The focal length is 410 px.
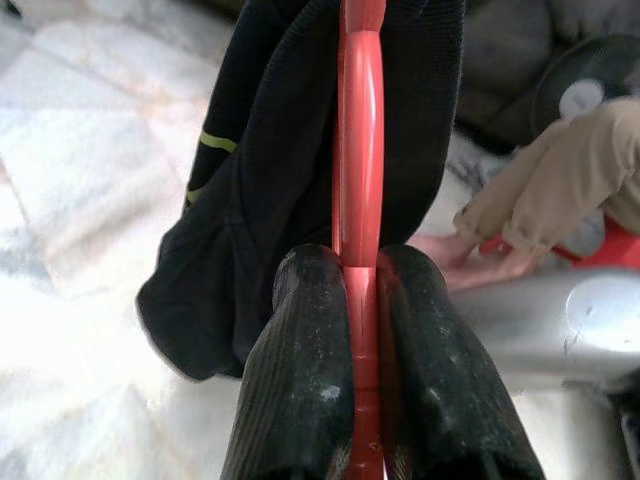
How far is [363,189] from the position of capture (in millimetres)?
86

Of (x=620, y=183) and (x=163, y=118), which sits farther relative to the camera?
(x=163, y=118)

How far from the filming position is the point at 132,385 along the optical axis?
27.56 inches

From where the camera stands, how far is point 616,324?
24.8 cm

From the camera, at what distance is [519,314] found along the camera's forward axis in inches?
10.94

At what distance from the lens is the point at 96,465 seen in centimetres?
62.7

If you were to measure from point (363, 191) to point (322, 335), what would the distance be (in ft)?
0.118

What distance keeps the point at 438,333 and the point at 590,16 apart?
132.2 centimetres

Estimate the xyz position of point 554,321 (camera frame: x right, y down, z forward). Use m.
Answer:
(0.152, 0.050, 0.264)

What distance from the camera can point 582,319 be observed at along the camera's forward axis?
10.09 inches

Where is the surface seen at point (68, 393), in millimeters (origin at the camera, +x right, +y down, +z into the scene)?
(-420, 242, 660)

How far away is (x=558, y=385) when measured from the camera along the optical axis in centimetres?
28.1

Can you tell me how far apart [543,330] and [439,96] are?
0.680ft

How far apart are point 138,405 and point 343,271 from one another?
73.4 centimetres

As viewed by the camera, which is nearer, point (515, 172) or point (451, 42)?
point (451, 42)

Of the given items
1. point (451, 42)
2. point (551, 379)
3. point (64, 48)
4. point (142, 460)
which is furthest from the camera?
point (64, 48)

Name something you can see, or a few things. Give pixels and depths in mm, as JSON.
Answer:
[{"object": "red bar", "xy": [358, 131], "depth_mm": 85}]

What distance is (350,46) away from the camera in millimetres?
86
